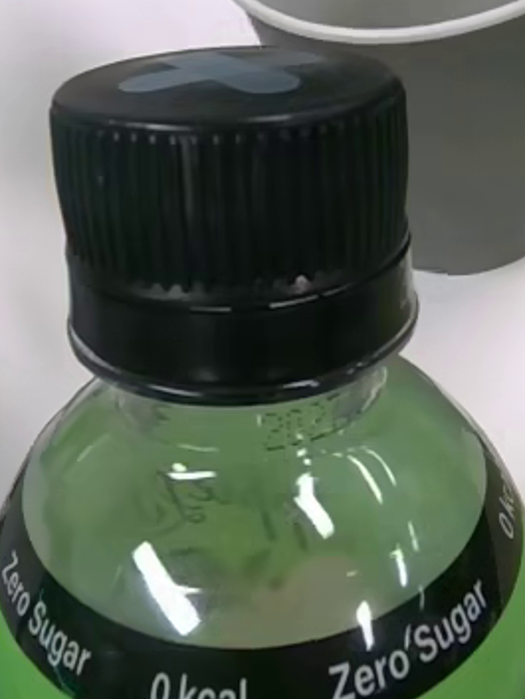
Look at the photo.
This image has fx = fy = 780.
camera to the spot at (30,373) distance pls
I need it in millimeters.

559 millimeters, roughly.

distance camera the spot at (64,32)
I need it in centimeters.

72.0 centimeters or so.

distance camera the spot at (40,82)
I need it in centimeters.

Estimated at 69.8 centimeters.

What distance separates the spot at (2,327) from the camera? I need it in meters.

The camera is 0.584 meters from the spot at (2,327).

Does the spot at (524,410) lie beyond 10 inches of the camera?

Yep.

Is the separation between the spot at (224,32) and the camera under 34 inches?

Yep.

